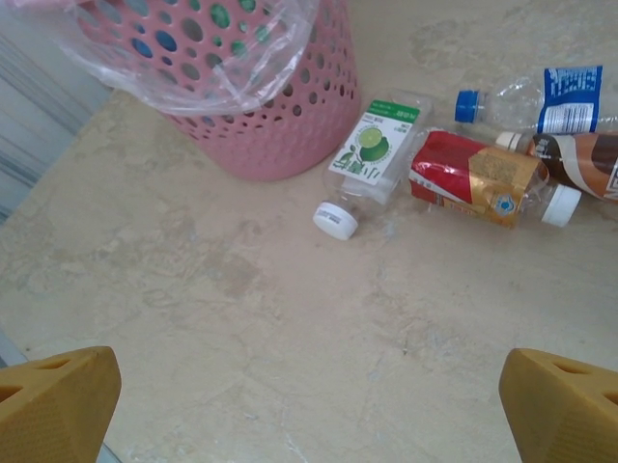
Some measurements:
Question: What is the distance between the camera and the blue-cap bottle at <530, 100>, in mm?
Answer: 341mm.

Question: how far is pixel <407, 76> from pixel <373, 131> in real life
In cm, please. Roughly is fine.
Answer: 12cm.

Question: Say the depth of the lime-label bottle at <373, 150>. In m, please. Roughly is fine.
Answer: 0.36m.

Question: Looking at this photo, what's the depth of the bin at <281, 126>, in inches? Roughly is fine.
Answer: 14in.

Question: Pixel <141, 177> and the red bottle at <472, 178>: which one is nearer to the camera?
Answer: The red bottle at <472, 178>.

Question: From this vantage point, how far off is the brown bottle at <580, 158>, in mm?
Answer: 288mm.

